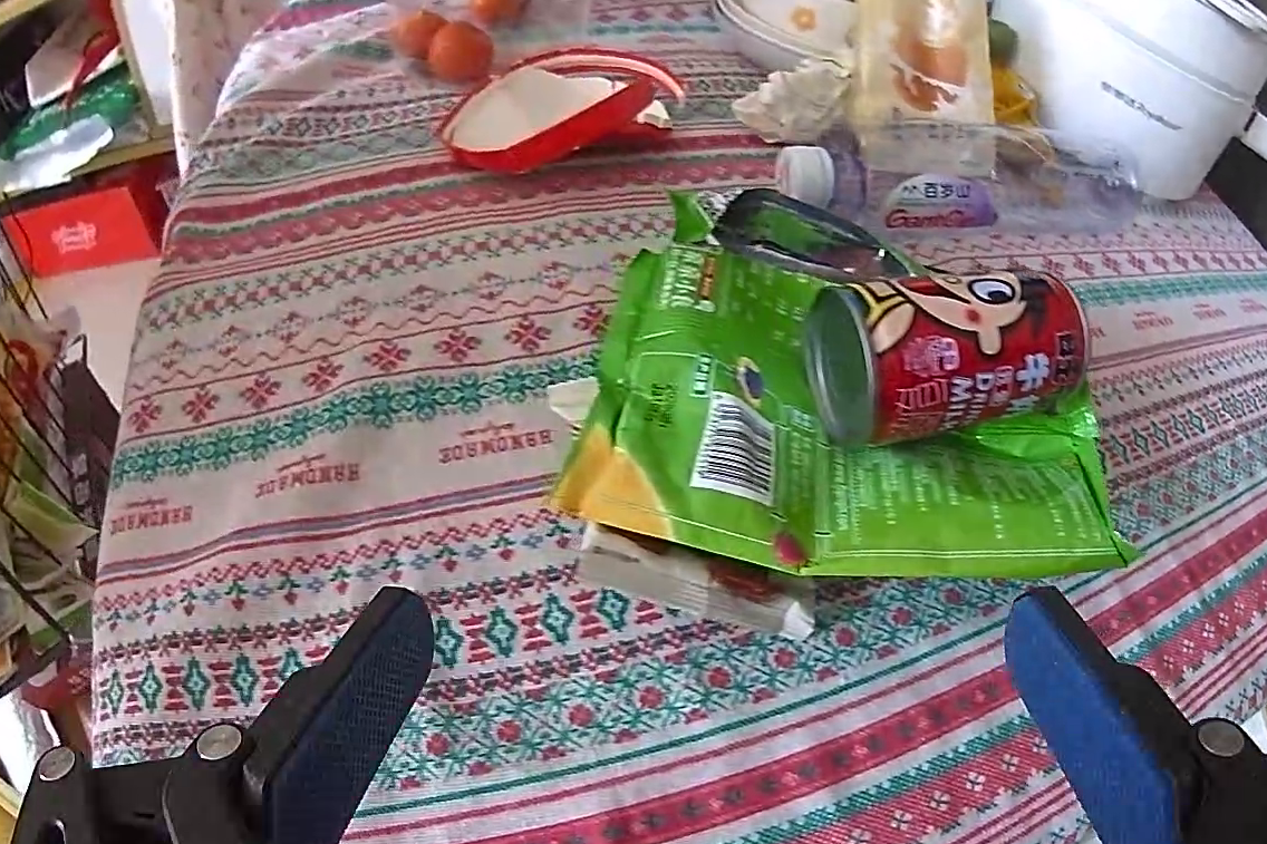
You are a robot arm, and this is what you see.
**Question:** Determine the physical width of the red can at (945, 352).
**Answer:** The red can at (945, 352) has a width of 4.9 cm.

**Question:** Pick the farther one: the red can at (945, 352) or the white electric pot at (1137, 50).
**Answer:** Of the red can at (945, 352) and the white electric pot at (1137, 50), the one farther from the camera is the white electric pot.

